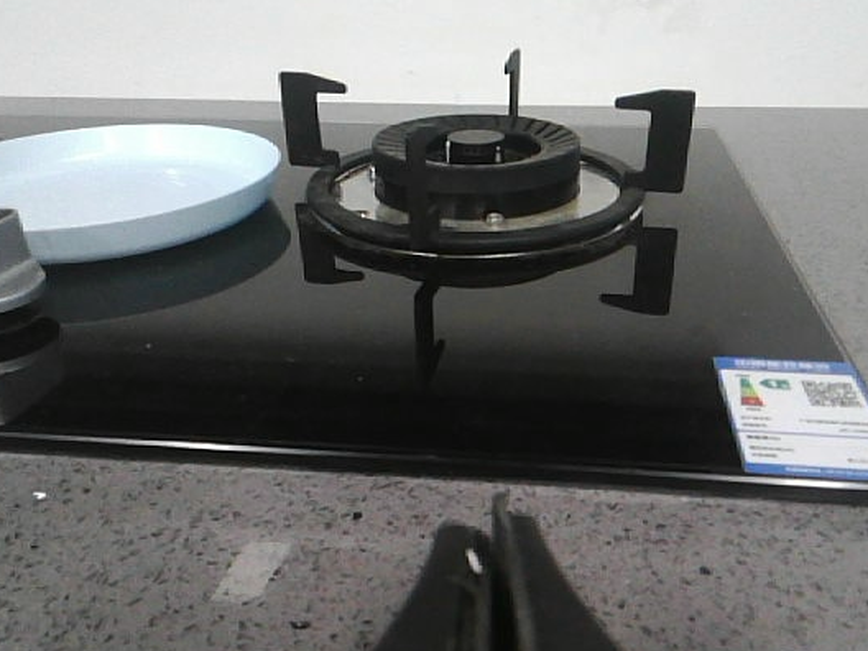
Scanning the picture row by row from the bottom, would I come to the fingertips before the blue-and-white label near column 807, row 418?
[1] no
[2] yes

2

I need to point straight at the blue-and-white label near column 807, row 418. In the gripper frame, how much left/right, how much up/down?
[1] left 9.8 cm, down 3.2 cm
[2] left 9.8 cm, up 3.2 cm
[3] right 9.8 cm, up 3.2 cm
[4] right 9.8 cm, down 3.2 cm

4

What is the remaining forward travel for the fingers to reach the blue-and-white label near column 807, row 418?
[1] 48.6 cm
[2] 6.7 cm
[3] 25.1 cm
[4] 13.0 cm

4

